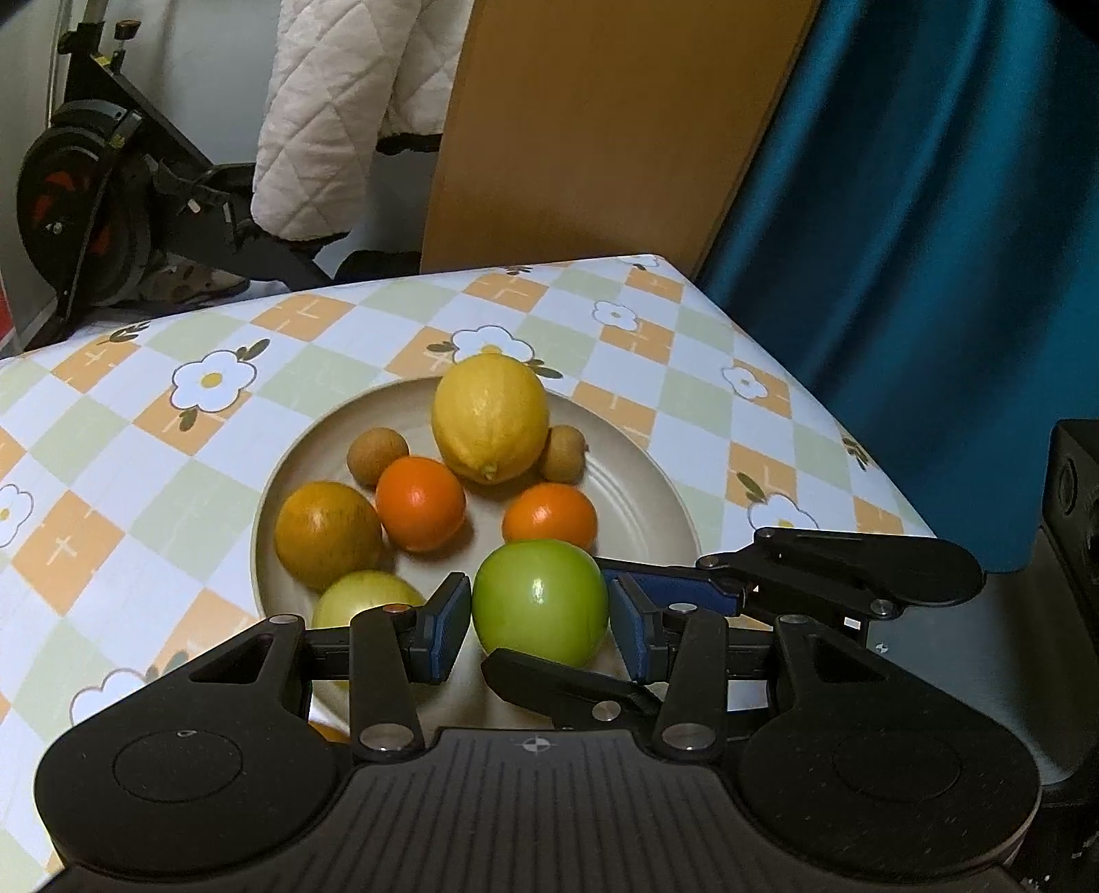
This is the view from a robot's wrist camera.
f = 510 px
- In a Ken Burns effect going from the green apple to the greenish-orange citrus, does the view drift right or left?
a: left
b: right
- a
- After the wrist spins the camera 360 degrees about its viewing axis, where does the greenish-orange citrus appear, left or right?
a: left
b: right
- a
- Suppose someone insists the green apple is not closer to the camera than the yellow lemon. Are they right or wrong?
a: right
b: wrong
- b
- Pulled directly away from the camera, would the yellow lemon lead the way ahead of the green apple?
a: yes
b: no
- a
